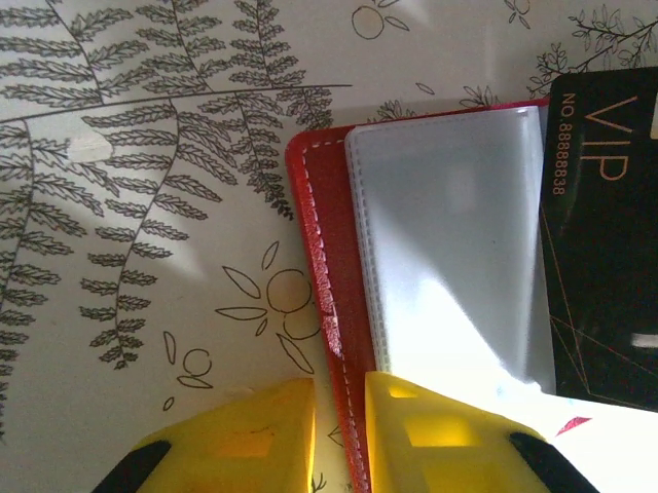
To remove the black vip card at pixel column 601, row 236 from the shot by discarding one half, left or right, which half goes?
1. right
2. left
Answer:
1
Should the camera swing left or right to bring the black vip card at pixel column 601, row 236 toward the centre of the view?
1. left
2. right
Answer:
2
